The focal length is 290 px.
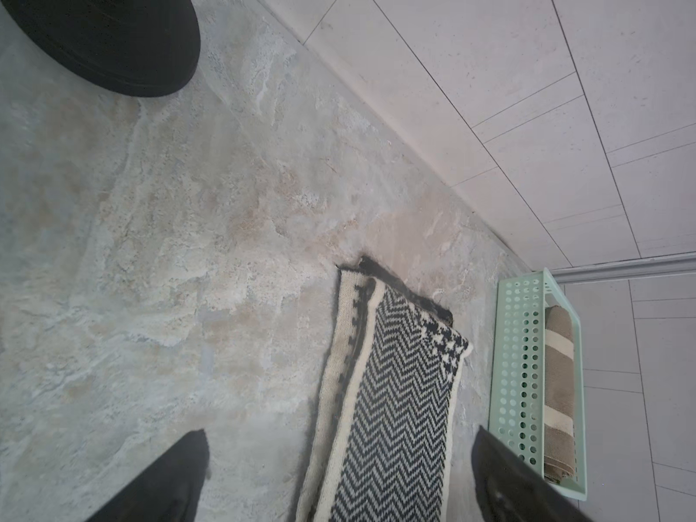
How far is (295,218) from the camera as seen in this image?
283 millimetres

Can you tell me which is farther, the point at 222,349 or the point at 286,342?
the point at 286,342

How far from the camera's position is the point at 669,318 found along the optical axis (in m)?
0.647

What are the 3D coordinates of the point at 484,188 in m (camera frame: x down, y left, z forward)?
(-0.117, -0.236, 0.513)

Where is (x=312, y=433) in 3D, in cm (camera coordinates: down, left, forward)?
(14.8, 3.3, 26.2)

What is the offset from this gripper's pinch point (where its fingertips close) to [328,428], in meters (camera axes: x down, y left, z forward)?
(0.097, 0.017, 0.180)

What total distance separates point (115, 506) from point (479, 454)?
0.093 m

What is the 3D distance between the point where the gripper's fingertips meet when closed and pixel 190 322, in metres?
0.163

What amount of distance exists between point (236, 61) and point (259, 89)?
27mm

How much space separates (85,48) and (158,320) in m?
0.168

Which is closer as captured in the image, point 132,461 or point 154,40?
point 132,461

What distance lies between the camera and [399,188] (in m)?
0.400

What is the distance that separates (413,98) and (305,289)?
277 millimetres

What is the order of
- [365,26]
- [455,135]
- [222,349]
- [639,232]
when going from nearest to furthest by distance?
[222,349] → [365,26] → [455,135] → [639,232]

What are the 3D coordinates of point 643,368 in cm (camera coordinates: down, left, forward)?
(22.4, -65.7, 65.2)

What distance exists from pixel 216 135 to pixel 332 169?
121 mm

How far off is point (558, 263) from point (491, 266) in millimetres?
254

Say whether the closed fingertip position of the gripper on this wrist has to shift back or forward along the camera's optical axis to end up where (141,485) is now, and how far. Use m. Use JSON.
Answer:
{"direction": "back", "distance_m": 0.028}

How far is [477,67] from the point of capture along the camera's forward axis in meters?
0.340

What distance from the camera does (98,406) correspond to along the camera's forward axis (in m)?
0.170

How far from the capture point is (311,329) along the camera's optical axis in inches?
10.92

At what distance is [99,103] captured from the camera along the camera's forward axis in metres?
0.193

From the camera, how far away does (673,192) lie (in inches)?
18.35

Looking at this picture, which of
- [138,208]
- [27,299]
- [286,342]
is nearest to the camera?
[27,299]

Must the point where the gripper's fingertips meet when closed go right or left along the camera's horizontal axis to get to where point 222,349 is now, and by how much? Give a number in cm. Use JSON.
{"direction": "left", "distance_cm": 9.5}

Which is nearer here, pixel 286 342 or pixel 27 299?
pixel 27 299

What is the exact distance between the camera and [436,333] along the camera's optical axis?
39.2 cm
